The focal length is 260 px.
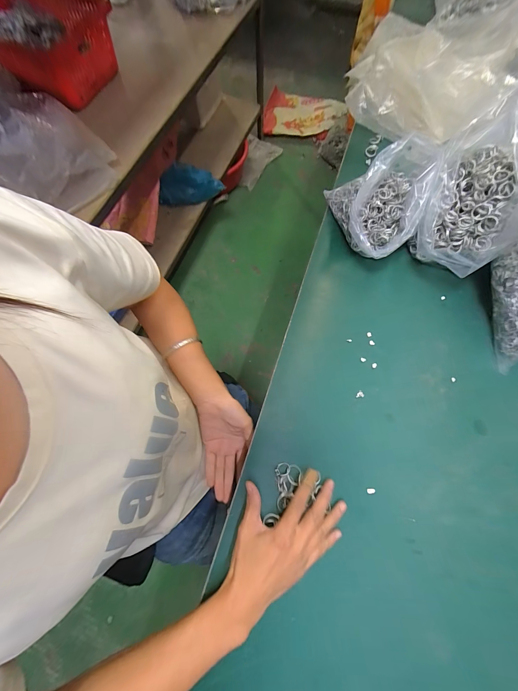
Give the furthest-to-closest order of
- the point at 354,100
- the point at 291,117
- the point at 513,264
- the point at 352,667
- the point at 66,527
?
1. the point at 291,117
2. the point at 354,100
3. the point at 513,264
4. the point at 352,667
5. the point at 66,527

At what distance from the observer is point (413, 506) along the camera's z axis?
0.34 m

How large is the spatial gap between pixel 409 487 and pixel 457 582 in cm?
11.1

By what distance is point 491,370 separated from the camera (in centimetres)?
39.9

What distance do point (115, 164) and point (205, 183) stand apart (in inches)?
19.81

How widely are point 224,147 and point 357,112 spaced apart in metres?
0.91

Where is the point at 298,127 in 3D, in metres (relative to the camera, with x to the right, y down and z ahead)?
(0.226, -1.244, 1.463)

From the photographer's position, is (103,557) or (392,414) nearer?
(103,557)

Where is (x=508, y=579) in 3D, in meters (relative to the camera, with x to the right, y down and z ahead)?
(0.305, 0.286, 0.313)

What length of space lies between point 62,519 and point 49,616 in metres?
0.07

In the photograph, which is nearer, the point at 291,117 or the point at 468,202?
the point at 468,202

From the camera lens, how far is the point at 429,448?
0.36 m

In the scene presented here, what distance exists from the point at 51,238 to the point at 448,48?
95.5 centimetres

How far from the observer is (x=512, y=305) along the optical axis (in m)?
0.38

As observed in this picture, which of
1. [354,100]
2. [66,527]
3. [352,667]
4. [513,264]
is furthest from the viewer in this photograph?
[354,100]

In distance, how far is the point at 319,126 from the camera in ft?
4.68

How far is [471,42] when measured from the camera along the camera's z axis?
0.61 metres

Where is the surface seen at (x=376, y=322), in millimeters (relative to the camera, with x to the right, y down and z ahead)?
(194, -38, 422)

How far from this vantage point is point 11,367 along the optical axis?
165 millimetres

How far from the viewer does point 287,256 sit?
130.2 cm

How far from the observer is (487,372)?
0.40 metres

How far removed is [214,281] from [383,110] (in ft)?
2.89

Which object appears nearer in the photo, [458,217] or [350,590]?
[350,590]
